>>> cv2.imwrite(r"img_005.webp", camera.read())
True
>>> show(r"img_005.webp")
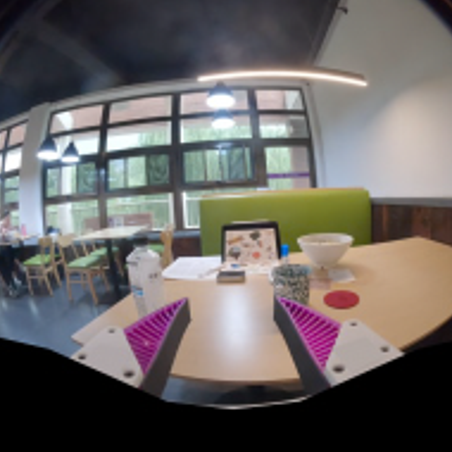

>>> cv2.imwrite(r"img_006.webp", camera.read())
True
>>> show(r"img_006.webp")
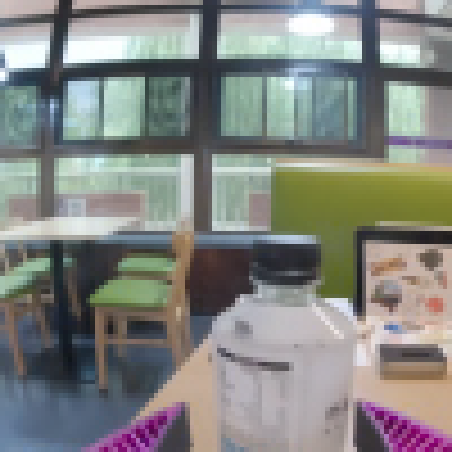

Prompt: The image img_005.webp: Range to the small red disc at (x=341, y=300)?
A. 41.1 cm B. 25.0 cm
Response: A

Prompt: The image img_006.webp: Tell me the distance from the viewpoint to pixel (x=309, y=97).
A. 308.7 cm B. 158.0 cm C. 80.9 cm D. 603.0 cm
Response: A

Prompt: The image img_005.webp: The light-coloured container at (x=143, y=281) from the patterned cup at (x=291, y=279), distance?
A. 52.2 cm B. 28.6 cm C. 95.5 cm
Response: B

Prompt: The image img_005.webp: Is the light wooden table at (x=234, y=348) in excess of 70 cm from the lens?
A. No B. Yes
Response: A

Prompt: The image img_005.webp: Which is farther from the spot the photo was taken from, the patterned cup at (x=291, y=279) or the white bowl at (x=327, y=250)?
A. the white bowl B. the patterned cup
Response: A

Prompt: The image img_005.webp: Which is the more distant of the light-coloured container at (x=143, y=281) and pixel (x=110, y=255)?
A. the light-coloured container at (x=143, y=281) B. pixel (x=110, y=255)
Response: B

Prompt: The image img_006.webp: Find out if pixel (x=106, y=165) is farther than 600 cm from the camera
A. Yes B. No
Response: B

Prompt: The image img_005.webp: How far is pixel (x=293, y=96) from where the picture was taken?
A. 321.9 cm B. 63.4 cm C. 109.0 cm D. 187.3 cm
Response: A

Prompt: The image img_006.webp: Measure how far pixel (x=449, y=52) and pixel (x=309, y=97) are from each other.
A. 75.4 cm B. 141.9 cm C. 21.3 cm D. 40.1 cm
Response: B

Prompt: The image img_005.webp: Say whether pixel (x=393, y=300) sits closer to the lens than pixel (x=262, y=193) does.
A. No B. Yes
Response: B

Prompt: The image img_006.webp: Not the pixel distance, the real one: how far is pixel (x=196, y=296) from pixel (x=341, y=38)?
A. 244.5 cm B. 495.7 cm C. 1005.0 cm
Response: A

